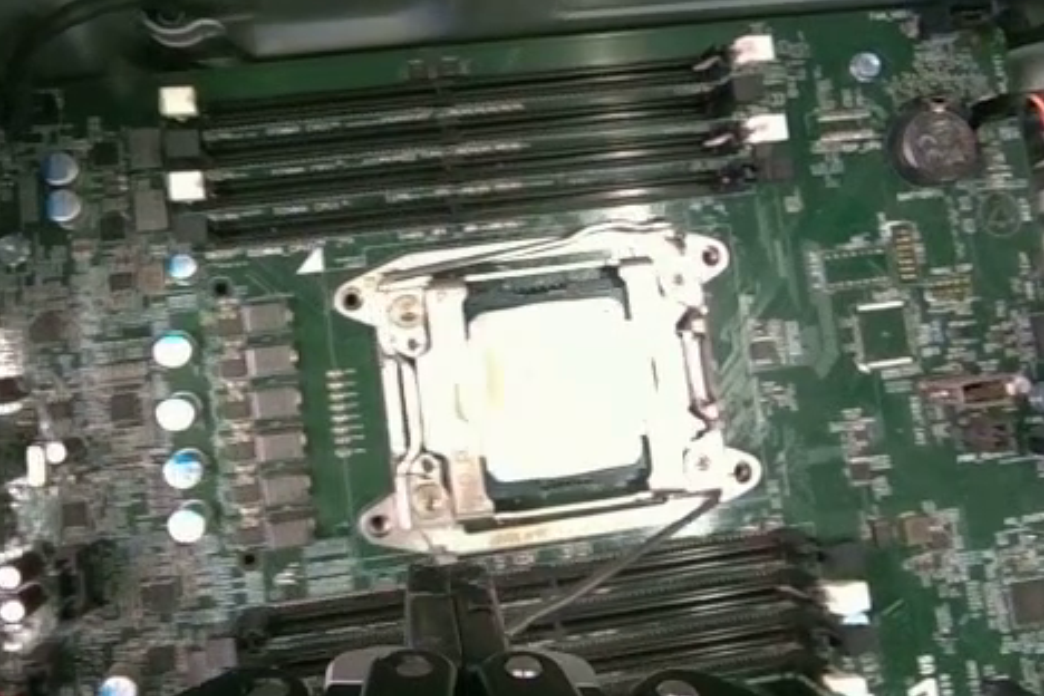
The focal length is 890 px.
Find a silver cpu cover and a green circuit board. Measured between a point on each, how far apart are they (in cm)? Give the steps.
Silver cpu cover: at (563, 387), depth: about 21.7 cm
Green circuit board: at (871, 284), depth: about 23.5 cm
Gap across the image: about 8.9 cm
Depth gap = 23.5 - 21.7 = 1.8 cm
Straight-line distance = sqrt(gap across the image^2 + depth gap^2) = sqrt(8.9^2 + 1.8^2) = 9.1 cm
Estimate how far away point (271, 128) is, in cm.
22.4
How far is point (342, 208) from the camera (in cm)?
22.4
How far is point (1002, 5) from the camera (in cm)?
24.2
